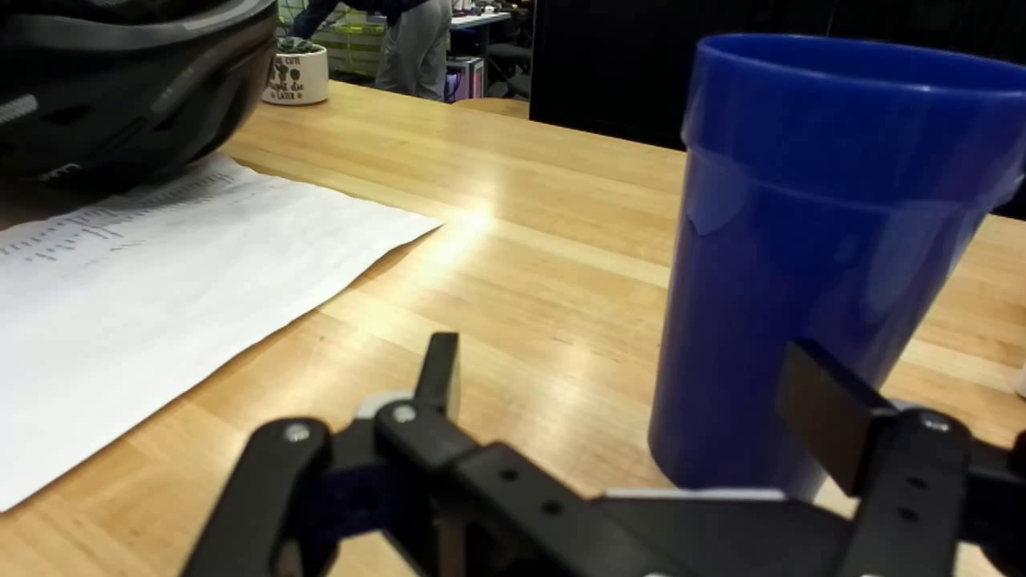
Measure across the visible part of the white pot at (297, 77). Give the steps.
True size ≈ 5.7 cm
Edge pixels: (295, 54), (295, 105)
Size in the image = 105 − 54 = 51 px
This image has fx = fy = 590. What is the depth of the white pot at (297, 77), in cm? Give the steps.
Depth = focal length × true size ÷ size in the image = 590 × 5.7 ÷ 51 = 65.9 cm
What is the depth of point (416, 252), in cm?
37.5
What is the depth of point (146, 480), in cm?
20.9
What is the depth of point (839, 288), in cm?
15.5
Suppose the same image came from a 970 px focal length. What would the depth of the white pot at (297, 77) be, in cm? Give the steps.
Depth = focal length × true size ÷ size in the image = 970 × 5.7 ÷ 51 = 108.4 cm
